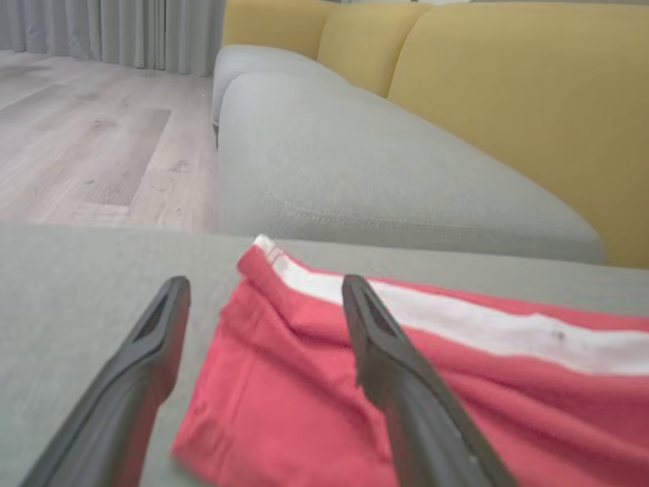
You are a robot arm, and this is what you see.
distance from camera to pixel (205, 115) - 210.5 cm
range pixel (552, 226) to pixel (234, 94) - 87.7 cm
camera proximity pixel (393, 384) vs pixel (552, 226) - pixel (393, 384)
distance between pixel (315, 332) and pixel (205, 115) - 216.4 cm
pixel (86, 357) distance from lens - 16.4 cm
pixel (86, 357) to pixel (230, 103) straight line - 107.3 cm
